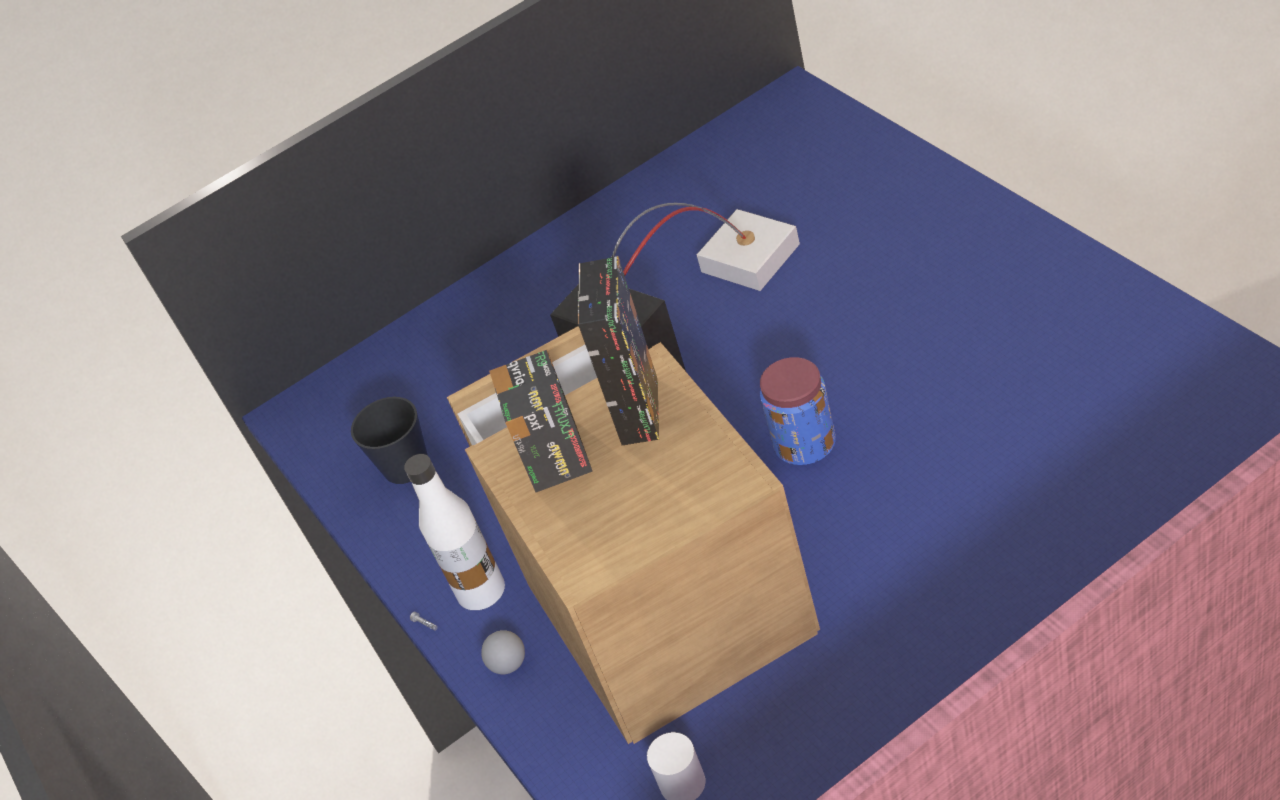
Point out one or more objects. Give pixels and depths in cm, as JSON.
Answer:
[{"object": "bottle", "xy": [454, 538], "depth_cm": 178.5}, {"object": "cup", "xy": [389, 436], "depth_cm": 207.0}]

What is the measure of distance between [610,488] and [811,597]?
0.259 m

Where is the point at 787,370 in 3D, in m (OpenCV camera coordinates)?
(0.172, -0.034, 1.864)

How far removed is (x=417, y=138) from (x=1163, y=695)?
1.186 m

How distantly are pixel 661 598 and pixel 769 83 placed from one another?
1122mm

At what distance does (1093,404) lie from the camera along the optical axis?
1.876 metres

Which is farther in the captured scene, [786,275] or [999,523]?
[786,275]

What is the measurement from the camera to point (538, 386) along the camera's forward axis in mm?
1589

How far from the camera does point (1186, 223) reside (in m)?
3.300

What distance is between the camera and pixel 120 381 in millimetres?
3751

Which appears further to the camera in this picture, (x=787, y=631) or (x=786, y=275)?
(x=786, y=275)

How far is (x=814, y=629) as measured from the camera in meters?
1.737

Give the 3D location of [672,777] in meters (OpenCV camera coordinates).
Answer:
(0.033, 0.380, 1.603)

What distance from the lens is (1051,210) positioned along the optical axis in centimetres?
341.9

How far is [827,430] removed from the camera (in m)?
1.888

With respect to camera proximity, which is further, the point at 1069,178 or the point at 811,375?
the point at 1069,178

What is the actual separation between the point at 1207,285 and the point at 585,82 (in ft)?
5.025

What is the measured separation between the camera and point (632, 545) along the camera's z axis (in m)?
1.566
